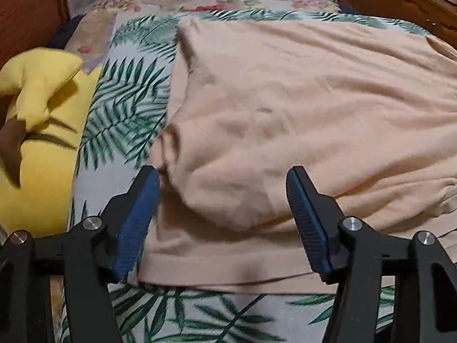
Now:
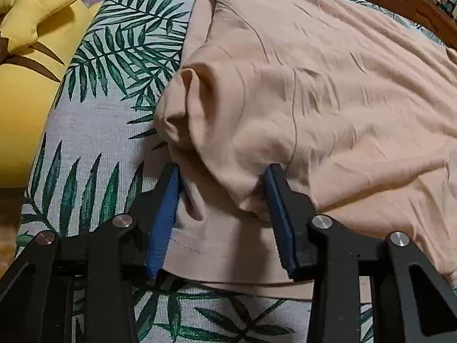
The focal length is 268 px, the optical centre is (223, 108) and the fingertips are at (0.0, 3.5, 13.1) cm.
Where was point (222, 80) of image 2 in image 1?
[187, 135]
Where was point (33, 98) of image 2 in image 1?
[57, 166]
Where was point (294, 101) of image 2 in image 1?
[251, 140]
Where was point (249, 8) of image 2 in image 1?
[217, 62]
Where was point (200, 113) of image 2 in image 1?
[173, 162]
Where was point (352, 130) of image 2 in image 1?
[308, 152]
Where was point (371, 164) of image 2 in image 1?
[326, 180]
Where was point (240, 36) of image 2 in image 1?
[209, 93]
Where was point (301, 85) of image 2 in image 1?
[256, 125]
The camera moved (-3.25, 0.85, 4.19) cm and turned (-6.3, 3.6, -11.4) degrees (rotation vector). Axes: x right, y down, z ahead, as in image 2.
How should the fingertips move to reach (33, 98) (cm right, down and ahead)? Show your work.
Same point in image 1: (57, 166)
Lens distortion: too large to triangulate
Depth: about 22.2 cm
Right of the camera: about -19.2 cm
Down from the camera: about -1.0 cm
Offset = (right, down, depth) - fingertips = (-19.2, -1.0, 22.2) - (0.0, 3.5, 13.1) = (-19.2, -4.5, 9.1) cm
Would closing now pinch that exact spot? no
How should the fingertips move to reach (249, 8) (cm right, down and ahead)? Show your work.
Same point in image 1: (217, 62)
Lens distortion: small
Corrected for the turn = (217, 62) rotated by (6.3, -3.6, 11.4) degrees = (212, 29)
Parallax in x = 212 - 249 = -37 px
Pixels from centre = 212 - 223 = -11 px
Depth = (focal length * move right - pixels from centre * move ahead) / parallax = (268 * (-3.25) - (-11) * 4.19) / (-37) = (-871 - (-46.09)) / (-37) = -824.91 / (-37) = 22.3 cm
Right of the camera: about 2.3 cm
Down from the camera: about -8.7 cm
Offset = (right, down, depth) - fingertips = (2.3, -8.7, 22.3) - (0.0, 3.5, 13.1) = (2.3, -12.2, 9.2) cm
Would closing now pinch that exact spot? no
